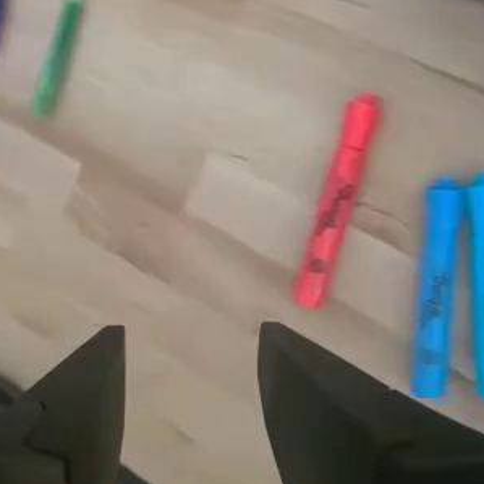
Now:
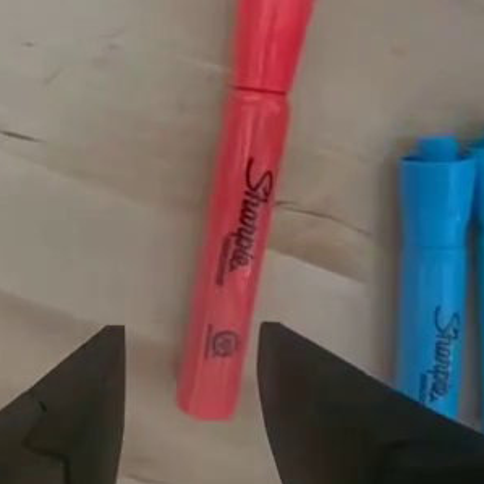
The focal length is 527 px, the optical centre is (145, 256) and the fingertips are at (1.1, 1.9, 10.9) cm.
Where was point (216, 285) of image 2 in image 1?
[317, 235]
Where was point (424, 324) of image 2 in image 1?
[429, 275]
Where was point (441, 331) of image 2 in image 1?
[435, 278]
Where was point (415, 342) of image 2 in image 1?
[424, 284]
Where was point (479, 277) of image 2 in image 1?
[467, 256]
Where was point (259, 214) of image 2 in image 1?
[342, 204]
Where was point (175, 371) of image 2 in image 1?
[293, 281]
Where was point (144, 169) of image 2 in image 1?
[296, 178]
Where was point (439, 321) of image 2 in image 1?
[435, 273]
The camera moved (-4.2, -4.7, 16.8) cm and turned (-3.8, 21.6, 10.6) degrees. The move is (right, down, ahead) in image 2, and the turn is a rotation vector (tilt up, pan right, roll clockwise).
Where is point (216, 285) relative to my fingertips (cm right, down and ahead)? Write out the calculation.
Match in image 1: (317, 235)
Lens distortion: small
Without the rotation = (317, 235) rotated by (3.8, -21.6, -10.6) degrees = (104, 189)
Shift in x = 104 − 216 = -112 px
Pixels from centre = 104 − 145 = -41 px
Depth = (focal length × move right − pixels from centre × move ahead) / shift = (527 × (-4.2) − (-41) × 16.8) / (-112) = (-2213.4 − (-688.8)) / (-112) = -1524.6 / (-112) = 13.6 cm
Right of the camera = (x − centre x) × depth / focal length = (216 − 145) × 13.6 / 527 = 1.8 cm
Down from the camera = (y − centre y) × depth / focal length = (285 − 256) × 13.6 / 527 = 0.7 cm
Offset = (right, down, depth) − fingertips = (1.8, 0.7, 13.6) − (1.1, 1.9, 10.9) = (0.7, -1.2, 2.7) cm
If I closed now, would that point be between the fingertips? no
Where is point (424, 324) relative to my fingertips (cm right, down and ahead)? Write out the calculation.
Match in image 1: (429, 275)
Lens distortion: small
Without the rotation = (429, 275) rotated by (3.8, -21.6, -10.6) degrees = (204, 210)
Shift in x = 204 − 424 = -220 px
Pixels from centre = 204 − 145 = 59 px
Depth = (focal length × move right − pixels from centre × move ahead) / shift = (527 × (-4.2) − 59 × 16.8) / (-220) = (-2213.4 − 991.2) / (-220) = -3204.6 / (-220) = 14.6 cm
Right of the camera = (x − centre x) × depth / focal length = (424 − 145) × 14.6 / 527 = 7.7 cm
Down from the camera = (y − centre y) × depth / focal length = (324 − 256) × 14.6 / 527 = 1.9 cm
Offset = (right, down, depth) − fingertips = (7.7, 1.9, 14.6) − (1.1, 1.9, 10.9) = (6.6, 0.0, 3.7) cm
If I closed now, would that point be between the fingertips? no
